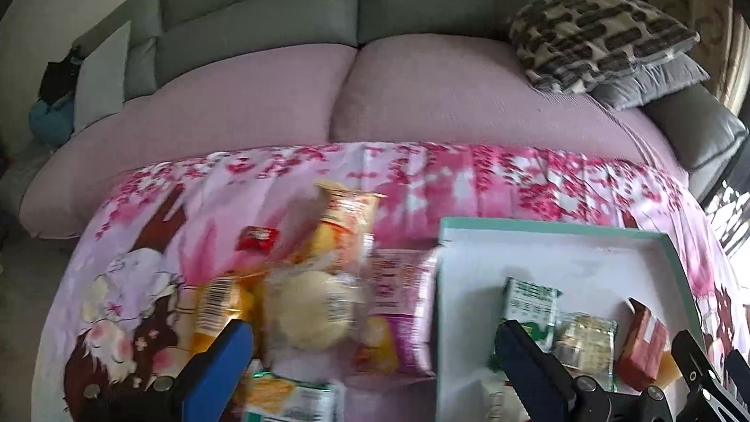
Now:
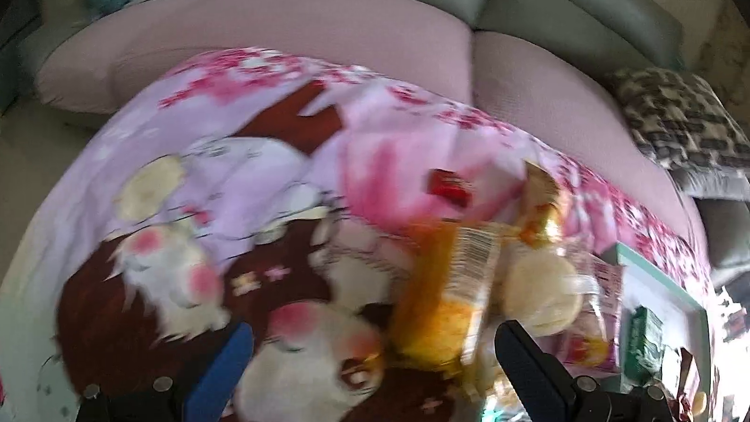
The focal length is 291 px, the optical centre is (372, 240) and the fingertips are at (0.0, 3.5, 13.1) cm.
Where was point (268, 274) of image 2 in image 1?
[150, 335]
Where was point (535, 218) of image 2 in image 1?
[308, 240]
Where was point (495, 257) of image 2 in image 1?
[235, 295]
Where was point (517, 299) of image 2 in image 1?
[268, 323]
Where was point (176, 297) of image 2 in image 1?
[114, 358]
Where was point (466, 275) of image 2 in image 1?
[208, 313]
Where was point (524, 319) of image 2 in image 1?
[284, 338]
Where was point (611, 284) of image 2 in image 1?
[399, 278]
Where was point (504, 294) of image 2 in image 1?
[262, 320]
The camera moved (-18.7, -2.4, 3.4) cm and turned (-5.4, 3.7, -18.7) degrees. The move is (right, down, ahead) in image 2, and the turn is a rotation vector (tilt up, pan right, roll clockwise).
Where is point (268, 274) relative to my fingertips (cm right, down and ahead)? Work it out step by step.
Same point in image 1: (150, 335)
Lens distortion: too large to triangulate
Estimated depth ≈ 17.0 cm
Right of the camera ≈ -6.4 cm
Down from the camera ≈ 2.1 cm
From the fingertips = (right, down, depth) - fingertips = (-6.4, 2.1, 17.0) - (0.0, 3.5, 13.1) = (-6.4, -1.4, 3.9) cm
Is that point where the fingertips would close? no
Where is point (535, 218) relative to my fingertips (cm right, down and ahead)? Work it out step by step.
Same point in image 1: (308, 240)
Lens distortion: too large to triangulate
Estimated depth ≈ 19.8 cm
Right of the camera ≈ 12.6 cm
Down from the camera ≈ -1.7 cm
From the fingertips = (right, down, depth) - fingertips = (12.6, -1.7, 19.8) - (0.0, 3.5, 13.1) = (12.6, -5.2, 6.7) cm
Is that point where the fingertips would close? no
